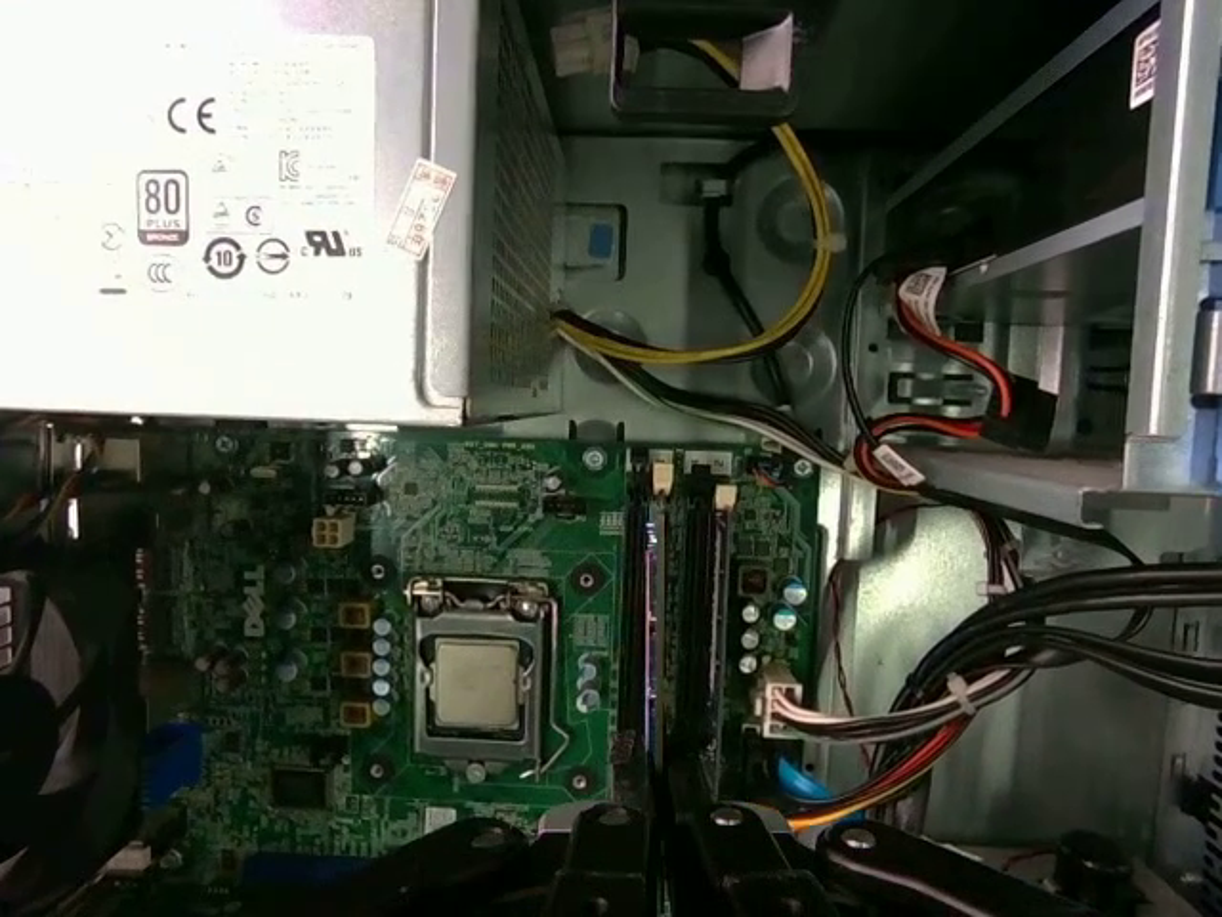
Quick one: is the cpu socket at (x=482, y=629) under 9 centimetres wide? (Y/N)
Y

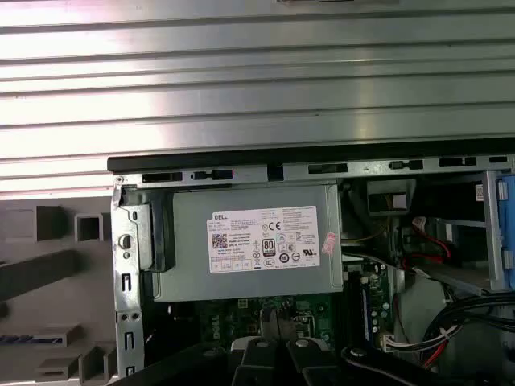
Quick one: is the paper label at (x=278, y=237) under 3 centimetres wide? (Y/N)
N

